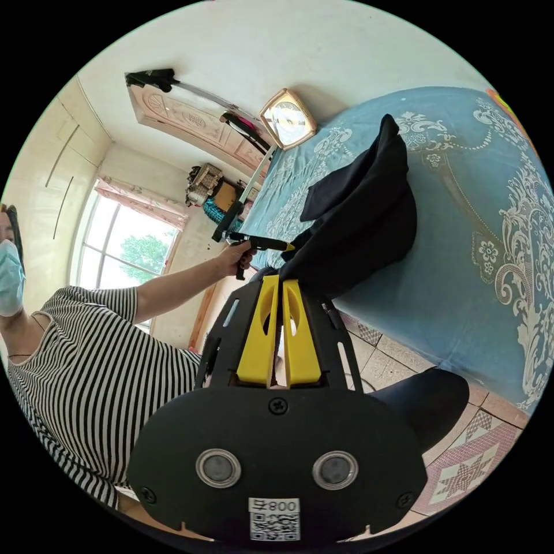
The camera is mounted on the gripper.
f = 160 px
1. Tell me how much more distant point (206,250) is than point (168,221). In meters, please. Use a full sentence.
Subtracting the depth of point (168,221) from that of point (206,250) gives 0.6 m.
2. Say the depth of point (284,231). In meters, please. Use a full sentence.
Point (284,231) sits 0.6 m from the camera.
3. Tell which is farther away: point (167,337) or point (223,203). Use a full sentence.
Of point (167,337) and point (223,203), the more distant from the viewpoint is point (167,337).
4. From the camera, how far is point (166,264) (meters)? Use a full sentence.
Along the camera's viewing axis, point (166,264) is 2.9 m out.
